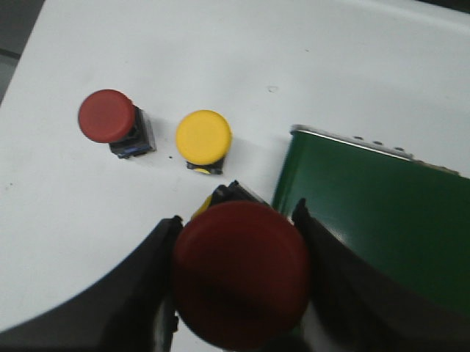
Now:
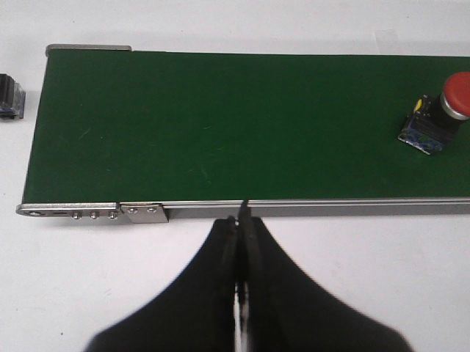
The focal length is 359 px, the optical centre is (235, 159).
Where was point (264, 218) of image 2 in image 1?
out of view
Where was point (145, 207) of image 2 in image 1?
out of view
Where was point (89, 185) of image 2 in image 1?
out of view
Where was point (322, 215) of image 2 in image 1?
out of view
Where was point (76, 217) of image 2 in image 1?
out of view
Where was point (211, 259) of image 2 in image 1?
on the gripper
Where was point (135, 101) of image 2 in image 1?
[401, 243]
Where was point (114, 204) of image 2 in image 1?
out of view
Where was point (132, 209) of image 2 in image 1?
out of view
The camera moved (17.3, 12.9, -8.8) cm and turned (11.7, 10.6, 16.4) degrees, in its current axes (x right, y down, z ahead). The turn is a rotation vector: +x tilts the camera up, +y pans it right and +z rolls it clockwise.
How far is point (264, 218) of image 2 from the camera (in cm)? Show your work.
Match in image 1: out of view, so can't triangulate
Depth by eye ≈ 36.8 cm
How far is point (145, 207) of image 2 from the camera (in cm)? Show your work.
Match in image 1: out of view, so can't triangulate
Depth by eye ≈ 29.6 cm
